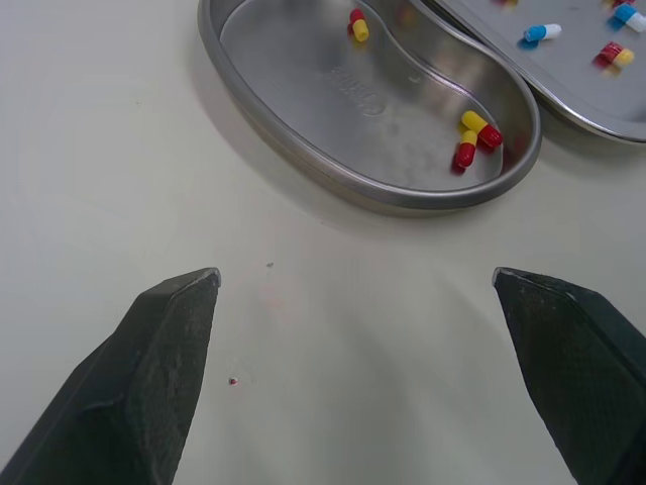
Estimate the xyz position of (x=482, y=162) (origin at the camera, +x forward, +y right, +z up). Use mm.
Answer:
(185, 74, 38)

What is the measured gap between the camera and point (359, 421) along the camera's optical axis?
131 mm

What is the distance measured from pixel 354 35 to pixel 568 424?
0.204 meters

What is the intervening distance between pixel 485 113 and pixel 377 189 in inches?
3.47

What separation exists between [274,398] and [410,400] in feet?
0.151

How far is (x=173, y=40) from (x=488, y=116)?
0.521 feet

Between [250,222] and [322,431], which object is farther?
[250,222]

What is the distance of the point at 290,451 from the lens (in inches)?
4.89

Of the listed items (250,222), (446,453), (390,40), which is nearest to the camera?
(446,453)

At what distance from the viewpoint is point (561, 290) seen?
0.250 feet

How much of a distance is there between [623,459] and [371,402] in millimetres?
82

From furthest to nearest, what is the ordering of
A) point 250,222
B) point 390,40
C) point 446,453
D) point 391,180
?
1. point 390,40
2. point 391,180
3. point 250,222
4. point 446,453

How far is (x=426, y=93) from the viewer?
202 millimetres

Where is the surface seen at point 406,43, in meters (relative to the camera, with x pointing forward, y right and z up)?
(0.209, 0.044, 0.105)

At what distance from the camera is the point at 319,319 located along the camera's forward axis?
14.4 cm

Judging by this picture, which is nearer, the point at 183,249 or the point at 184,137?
the point at 183,249

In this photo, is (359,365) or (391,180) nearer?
(359,365)

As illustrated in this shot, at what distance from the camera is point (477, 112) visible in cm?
19.4

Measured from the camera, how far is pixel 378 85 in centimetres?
20.2

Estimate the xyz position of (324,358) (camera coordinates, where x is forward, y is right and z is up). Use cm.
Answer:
(13.8, 0.0, -3.9)

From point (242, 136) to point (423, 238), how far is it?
8.9 centimetres

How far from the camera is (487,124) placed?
0.188 meters

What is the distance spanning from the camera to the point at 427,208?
0.495 feet
